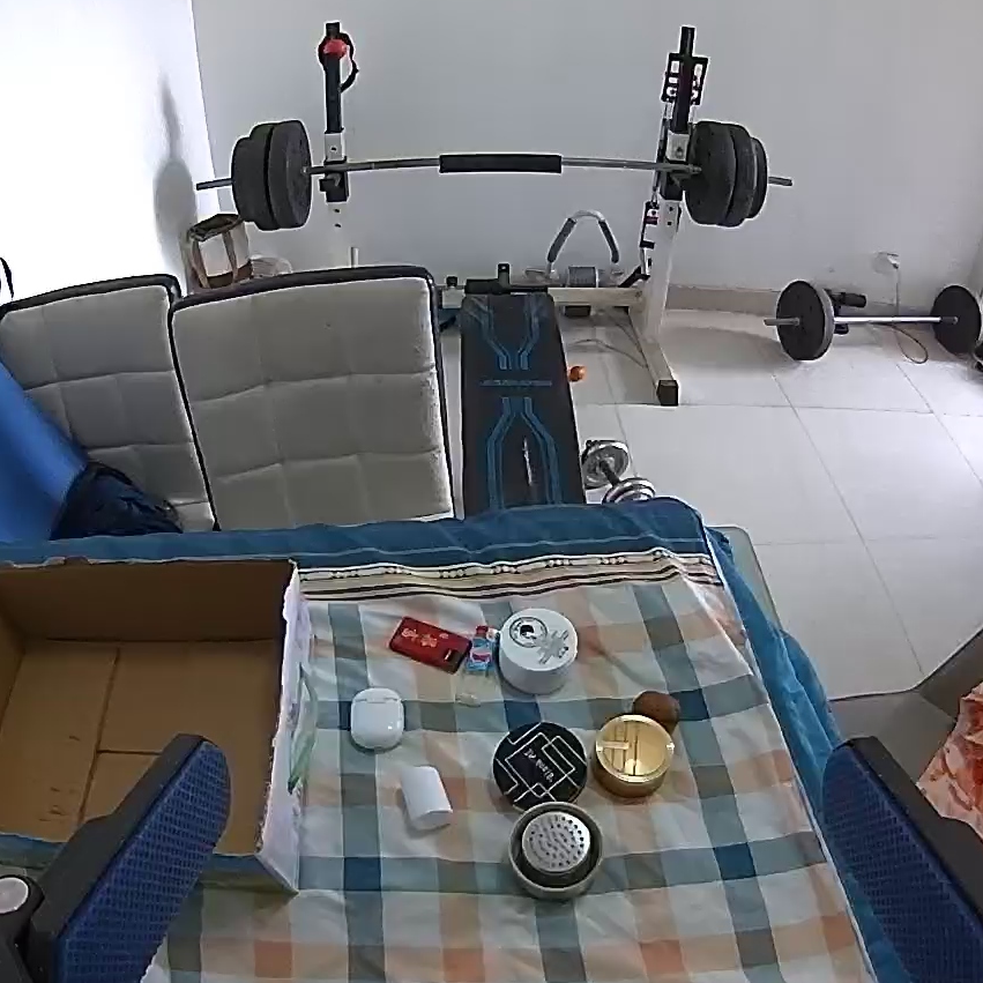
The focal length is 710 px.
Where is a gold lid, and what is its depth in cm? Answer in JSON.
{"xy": [631, 744], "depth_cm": 55.4}
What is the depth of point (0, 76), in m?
0.82
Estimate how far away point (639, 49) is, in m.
1.80
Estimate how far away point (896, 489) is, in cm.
193.0
